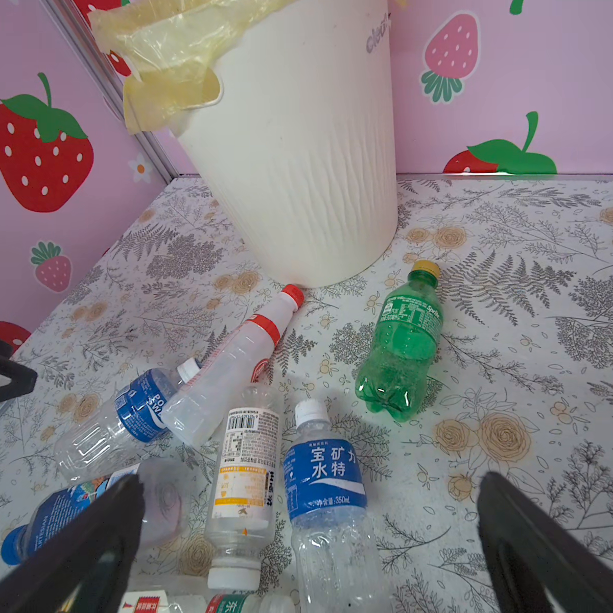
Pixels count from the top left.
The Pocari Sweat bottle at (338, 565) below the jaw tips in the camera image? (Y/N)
Y.
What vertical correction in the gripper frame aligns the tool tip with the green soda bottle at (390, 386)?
The gripper should go 110 millimeters down.
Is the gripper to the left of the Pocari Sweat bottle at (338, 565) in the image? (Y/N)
Y
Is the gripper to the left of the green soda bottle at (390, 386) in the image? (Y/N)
Y
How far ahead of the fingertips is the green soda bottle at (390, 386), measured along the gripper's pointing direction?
171 millimeters in the pointing direction.
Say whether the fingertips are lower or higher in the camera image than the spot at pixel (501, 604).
In the camera image, the fingertips appear higher than the spot at pixel (501, 604).
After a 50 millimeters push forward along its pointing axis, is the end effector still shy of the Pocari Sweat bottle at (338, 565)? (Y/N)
Y
